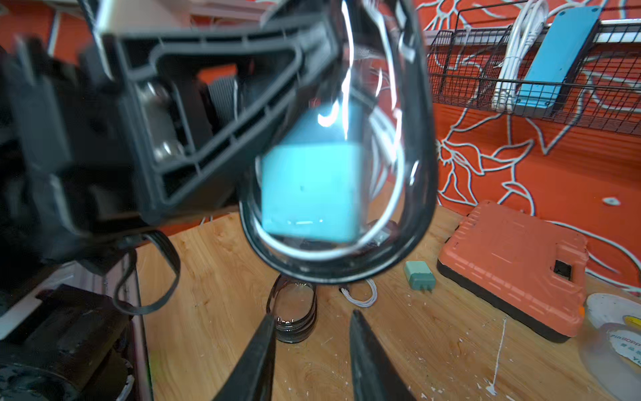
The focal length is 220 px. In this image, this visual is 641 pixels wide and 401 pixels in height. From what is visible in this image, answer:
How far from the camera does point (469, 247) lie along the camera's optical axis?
422 millimetres

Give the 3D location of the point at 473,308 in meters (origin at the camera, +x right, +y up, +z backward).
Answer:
(0.274, -0.180, -0.383)

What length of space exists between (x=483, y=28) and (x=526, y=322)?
20.72 inches

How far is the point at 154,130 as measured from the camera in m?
0.079

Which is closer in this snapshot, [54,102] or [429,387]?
[54,102]

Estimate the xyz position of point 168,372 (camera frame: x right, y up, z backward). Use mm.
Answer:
(-194, -221, -300)

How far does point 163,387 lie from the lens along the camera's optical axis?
28.5 cm

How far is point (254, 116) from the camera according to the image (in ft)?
0.254

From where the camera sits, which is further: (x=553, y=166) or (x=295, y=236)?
(x=553, y=166)

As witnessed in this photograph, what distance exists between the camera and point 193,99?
0.088 metres

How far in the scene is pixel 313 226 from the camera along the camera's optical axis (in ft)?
0.262

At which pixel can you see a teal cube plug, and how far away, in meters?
(309, 194), 0.080 meters

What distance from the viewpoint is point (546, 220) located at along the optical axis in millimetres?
505

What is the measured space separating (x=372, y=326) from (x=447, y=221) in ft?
1.229

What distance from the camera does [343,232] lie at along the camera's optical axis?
0.253 feet

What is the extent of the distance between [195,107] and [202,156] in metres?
0.023

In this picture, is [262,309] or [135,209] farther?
[262,309]

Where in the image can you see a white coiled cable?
[361,295]

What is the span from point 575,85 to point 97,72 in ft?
1.691
